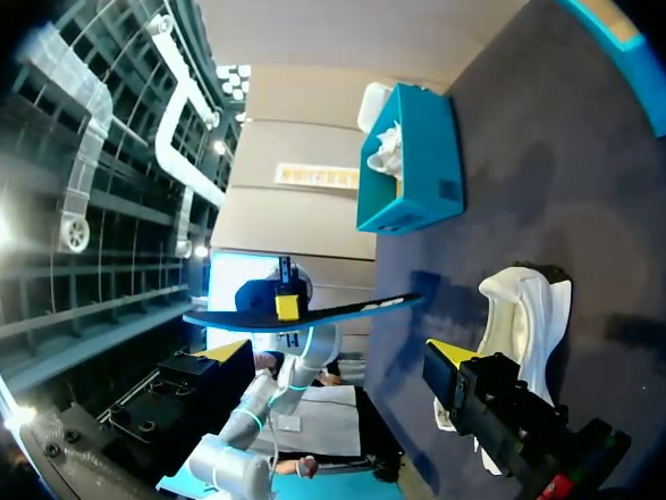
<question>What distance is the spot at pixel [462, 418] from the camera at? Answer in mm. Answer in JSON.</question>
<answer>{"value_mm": 61}</answer>
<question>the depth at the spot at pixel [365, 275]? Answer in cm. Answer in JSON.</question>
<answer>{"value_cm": 209.1}</answer>
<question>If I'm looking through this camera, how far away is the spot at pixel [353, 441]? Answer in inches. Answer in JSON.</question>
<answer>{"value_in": 31.1}</answer>
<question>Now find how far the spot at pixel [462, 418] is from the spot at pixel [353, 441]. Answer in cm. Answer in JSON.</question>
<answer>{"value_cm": 105.7}</answer>
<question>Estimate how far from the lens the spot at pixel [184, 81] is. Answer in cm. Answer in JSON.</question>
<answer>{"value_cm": 326.2}</answer>
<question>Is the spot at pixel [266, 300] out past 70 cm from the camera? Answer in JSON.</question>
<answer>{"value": false}</answer>
